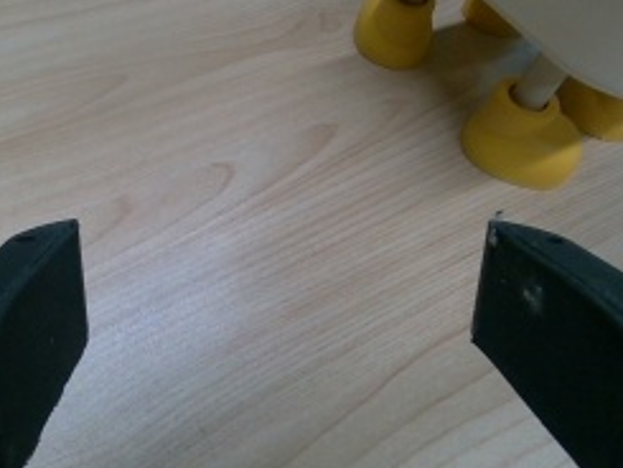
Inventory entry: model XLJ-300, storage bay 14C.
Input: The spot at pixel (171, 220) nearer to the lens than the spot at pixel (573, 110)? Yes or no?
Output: yes
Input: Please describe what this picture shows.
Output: A pale wood-grain surface is seen between two dark gripper fingers, with several yellow, rounded feet beneath a pale object at the upper right.
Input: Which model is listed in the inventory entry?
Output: Model XLJ-300
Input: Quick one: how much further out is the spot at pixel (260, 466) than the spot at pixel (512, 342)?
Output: 0.064 m more distance.
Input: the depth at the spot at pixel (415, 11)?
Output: The depth is 0.245 m.
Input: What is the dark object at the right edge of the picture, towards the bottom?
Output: It appears to be one of the gripper's fingers.
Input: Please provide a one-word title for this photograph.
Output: Gripper
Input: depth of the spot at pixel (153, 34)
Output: Estimated at 0.245 m.
